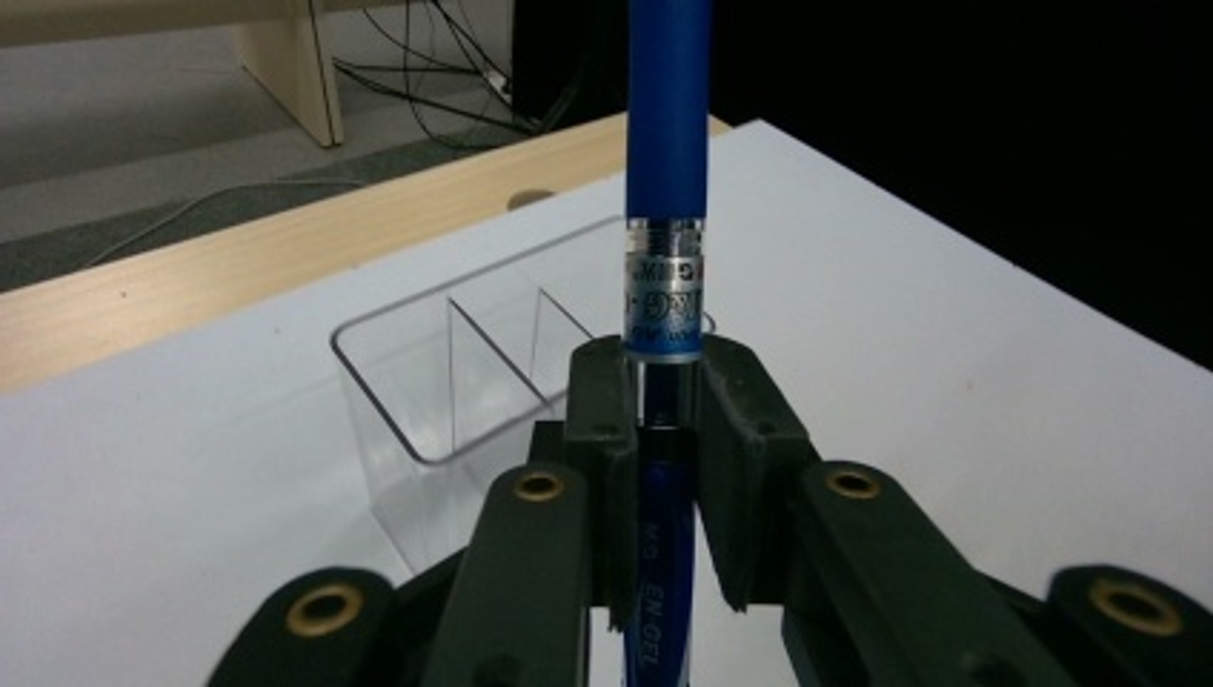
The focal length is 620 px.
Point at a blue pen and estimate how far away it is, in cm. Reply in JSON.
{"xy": [679, 72], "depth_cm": 8.5}
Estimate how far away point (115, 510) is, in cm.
24.2
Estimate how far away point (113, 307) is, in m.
0.338
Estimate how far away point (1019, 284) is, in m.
0.454
